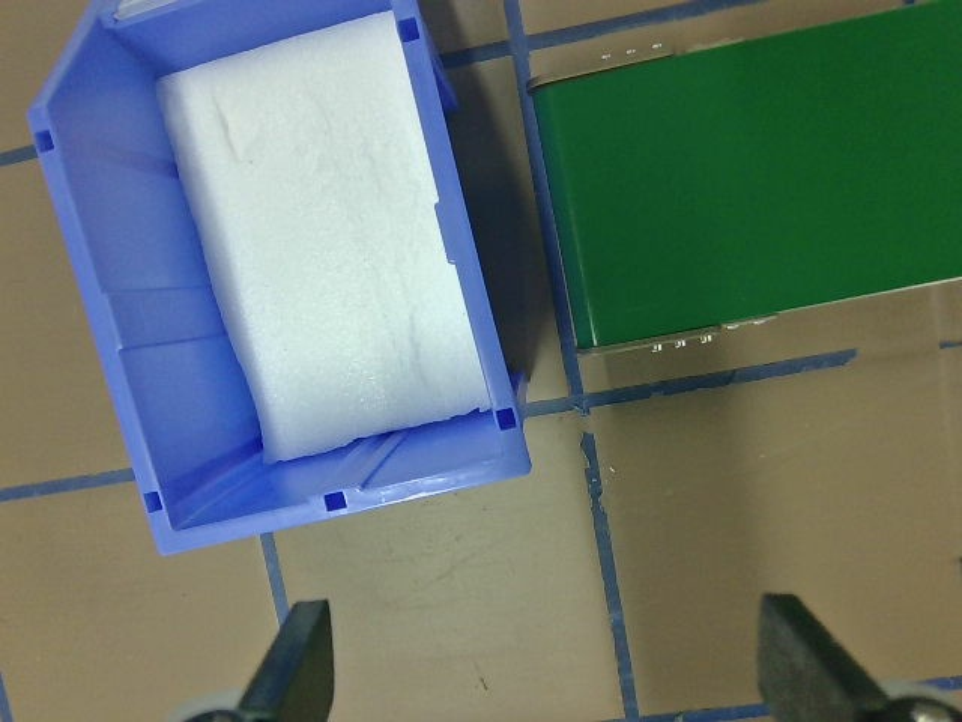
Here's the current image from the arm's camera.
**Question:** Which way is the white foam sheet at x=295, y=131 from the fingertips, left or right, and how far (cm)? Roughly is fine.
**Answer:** 13 cm left

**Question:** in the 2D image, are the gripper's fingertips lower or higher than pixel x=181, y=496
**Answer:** lower

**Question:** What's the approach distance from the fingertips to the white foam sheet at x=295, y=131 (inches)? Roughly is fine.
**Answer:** 12 in

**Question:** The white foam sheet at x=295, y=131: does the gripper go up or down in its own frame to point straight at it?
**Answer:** up

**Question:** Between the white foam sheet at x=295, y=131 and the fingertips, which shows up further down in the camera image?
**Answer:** the fingertips

